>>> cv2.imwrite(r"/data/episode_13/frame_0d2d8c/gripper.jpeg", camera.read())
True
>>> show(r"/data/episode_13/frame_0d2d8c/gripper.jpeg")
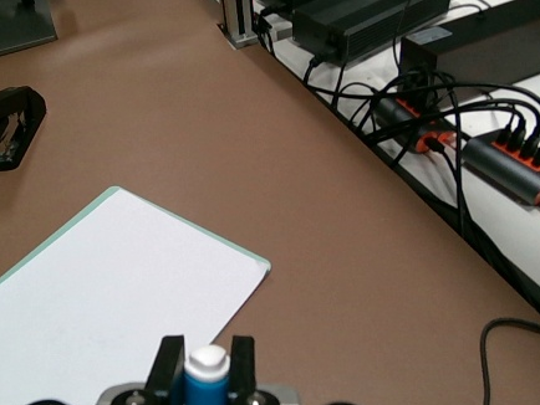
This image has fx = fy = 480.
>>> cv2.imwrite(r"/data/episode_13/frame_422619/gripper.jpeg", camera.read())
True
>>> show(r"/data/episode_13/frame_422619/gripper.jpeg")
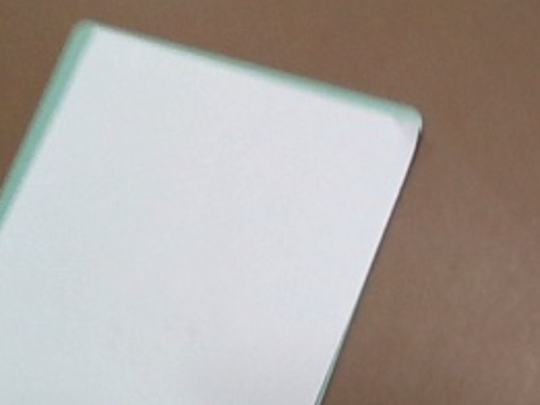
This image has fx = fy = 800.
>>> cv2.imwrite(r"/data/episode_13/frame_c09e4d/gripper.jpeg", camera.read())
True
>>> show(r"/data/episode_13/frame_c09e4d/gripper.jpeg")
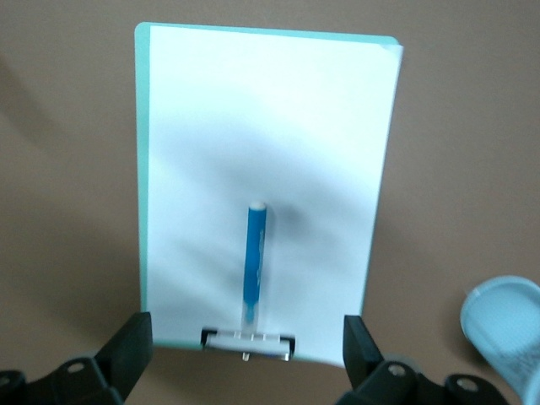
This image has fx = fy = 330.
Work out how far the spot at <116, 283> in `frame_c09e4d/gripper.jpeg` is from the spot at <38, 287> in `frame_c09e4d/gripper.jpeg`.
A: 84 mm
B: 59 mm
A: 84 mm
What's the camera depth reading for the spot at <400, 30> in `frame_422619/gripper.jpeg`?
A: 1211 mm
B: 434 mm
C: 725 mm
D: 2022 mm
B: 434 mm
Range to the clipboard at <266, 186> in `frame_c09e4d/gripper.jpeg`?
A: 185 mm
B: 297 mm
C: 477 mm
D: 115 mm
B: 297 mm
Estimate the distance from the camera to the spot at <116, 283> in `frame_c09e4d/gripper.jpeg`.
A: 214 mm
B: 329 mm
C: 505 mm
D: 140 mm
B: 329 mm
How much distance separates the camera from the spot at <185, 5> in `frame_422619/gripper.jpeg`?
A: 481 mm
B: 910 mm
A: 481 mm
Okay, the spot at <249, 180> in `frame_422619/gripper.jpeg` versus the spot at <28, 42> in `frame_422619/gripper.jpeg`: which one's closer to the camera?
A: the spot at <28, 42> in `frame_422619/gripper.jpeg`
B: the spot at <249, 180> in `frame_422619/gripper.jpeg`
B: the spot at <249, 180> in `frame_422619/gripper.jpeg`
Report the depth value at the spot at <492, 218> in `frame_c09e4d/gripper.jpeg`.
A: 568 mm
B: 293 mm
B: 293 mm
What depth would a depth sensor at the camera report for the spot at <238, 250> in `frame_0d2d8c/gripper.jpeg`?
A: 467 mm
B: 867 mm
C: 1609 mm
A: 467 mm
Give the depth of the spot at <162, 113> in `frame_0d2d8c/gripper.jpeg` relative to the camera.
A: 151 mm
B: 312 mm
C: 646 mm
C: 646 mm
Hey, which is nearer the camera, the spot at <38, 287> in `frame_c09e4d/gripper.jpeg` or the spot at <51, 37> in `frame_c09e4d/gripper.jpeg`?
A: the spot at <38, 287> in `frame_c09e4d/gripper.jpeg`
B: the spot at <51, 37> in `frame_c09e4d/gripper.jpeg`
B: the spot at <51, 37> in `frame_c09e4d/gripper.jpeg`
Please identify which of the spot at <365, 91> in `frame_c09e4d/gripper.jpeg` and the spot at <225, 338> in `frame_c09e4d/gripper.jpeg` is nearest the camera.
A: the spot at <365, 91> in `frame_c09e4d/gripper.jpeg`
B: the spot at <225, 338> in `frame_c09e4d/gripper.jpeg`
A: the spot at <365, 91> in `frame_c09e4d/gripper.jpeg`
